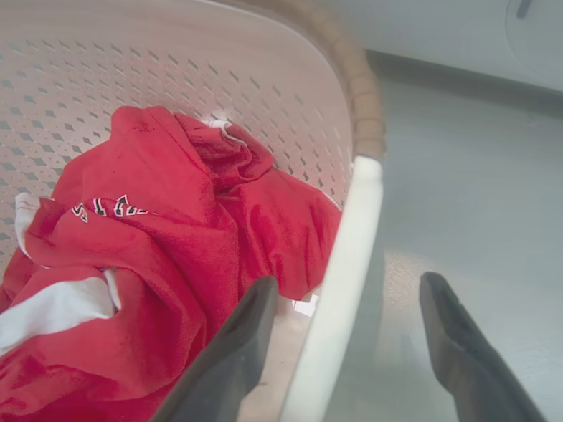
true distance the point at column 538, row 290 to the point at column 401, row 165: 10 cm
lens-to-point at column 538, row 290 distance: 17 cm
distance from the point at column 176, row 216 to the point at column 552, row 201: 20 cm
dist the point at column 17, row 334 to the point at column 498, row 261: 23 cm
